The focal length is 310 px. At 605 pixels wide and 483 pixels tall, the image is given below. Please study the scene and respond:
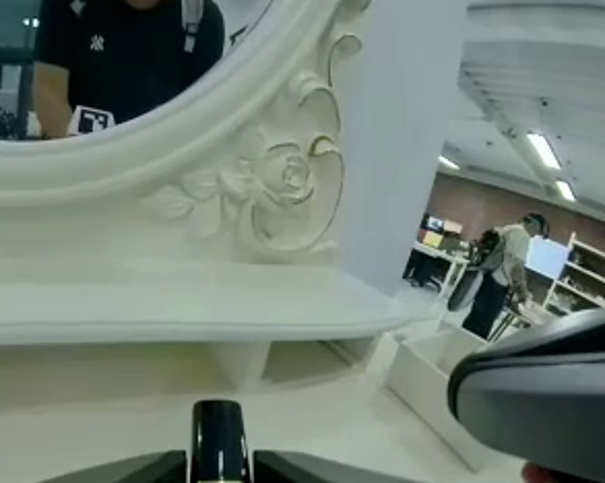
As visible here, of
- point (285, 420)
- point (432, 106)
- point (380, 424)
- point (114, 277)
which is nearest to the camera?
point (114, 277)

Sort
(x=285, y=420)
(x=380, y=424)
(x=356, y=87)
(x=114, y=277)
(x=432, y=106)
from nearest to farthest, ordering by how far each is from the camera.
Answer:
(x=114, y=277), (x=285, y=420), (x=380, y=424), (x=356, y=87), (x=432, y=106)

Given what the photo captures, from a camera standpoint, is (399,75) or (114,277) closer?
(114,277)

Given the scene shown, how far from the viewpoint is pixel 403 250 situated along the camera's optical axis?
621mm

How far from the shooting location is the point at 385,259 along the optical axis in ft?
1.925

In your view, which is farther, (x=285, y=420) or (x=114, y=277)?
(x=285, y=420)

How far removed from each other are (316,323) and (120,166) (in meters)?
0.195

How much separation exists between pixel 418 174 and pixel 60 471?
0.637 metres

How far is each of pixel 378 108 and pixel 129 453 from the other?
51.7 cm

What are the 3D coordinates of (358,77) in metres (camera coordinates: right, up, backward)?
(0.083, 0.226, -0.432)

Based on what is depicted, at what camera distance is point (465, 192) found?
4.963 meters

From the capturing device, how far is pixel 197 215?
283 mm

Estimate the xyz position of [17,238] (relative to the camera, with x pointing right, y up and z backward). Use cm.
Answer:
(-22.4, 1.2, -18.5)

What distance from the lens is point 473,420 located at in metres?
0.092

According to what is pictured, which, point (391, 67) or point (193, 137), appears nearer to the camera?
point (193, 137)

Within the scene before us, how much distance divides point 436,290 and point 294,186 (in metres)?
5.023

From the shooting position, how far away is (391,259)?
0.601 metres

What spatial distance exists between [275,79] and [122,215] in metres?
0.184

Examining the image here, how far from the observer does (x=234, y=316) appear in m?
0.202

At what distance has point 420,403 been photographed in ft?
0.995

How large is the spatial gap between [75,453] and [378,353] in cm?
36.3

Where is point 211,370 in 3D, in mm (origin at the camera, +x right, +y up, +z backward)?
(-82, -122, -268)

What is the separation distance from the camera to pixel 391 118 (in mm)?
496
